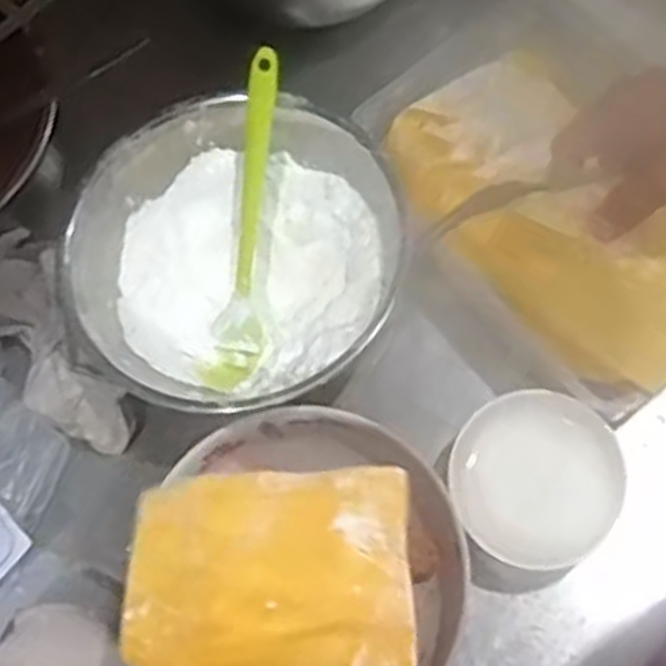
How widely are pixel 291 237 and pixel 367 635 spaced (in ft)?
0.88

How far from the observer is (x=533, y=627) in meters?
0.53

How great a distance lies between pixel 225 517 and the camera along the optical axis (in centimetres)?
44.0

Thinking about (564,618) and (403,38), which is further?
(403,38)

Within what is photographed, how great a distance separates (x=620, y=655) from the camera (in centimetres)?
51.7

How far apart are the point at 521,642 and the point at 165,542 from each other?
20.5 centimetres

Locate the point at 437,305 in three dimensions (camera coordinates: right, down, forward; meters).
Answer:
(0.063, -0.017, 0.587)

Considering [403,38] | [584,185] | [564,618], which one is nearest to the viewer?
[584,185]

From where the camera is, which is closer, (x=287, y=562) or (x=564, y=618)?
(x=287, y=562)

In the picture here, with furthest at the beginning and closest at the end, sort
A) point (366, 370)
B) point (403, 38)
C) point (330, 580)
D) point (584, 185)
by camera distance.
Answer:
point (403, 38) > point (366, 370) > point (584, 185) > point (330, 580)

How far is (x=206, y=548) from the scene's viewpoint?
0.43m

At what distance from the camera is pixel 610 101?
463 millimetres

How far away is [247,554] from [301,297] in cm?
20.6

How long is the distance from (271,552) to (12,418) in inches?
8.67

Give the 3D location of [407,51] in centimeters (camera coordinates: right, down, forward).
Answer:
(5.2, -19.8, 67.8)

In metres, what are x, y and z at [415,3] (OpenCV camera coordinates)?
(0.059, -0.237, 0.690)

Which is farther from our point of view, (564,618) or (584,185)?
(564,618)

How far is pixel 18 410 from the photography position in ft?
1.91

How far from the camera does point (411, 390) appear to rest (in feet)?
1.92

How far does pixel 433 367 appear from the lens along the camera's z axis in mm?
586

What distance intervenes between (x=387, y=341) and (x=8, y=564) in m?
0.24

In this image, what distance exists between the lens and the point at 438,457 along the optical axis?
558 millimetres

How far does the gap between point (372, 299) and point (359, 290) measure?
0.01 meters
